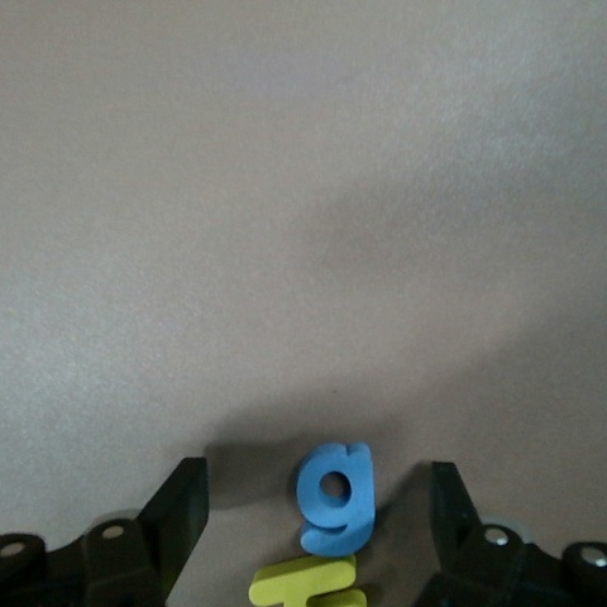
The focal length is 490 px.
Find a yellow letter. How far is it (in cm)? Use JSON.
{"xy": [305, 582], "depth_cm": 14.9}
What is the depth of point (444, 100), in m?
0.150
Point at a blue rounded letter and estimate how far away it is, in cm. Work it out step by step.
Location: (337, 497)
Edges: (333, 444), (338, 555)
Size in pixels = sqrt((338 - 333)^2 + (555 - 444)^2) = 111 px
Actual size: about 3.4 cm
Distance = focal length * actual size / size in pixels = 490 * 3.4 / 111 = 15.0 cm
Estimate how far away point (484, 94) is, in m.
0.150
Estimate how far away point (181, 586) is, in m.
0.156
